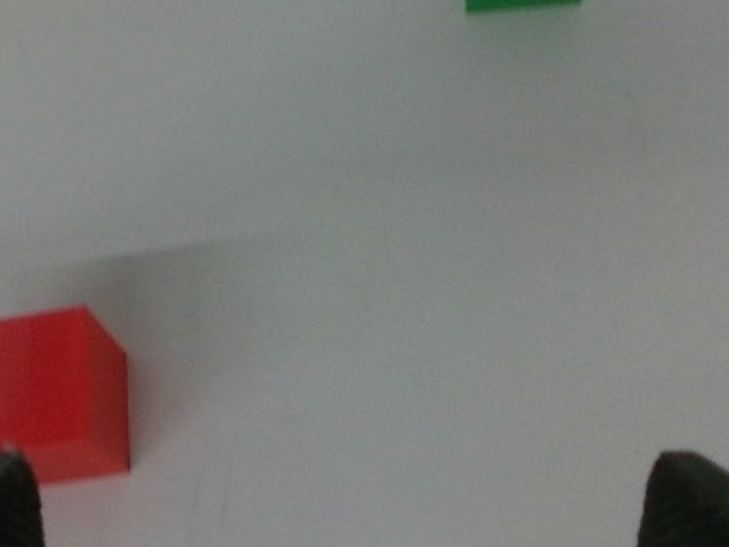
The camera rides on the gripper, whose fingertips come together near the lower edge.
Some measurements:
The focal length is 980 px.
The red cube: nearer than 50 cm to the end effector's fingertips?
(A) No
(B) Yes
(B)
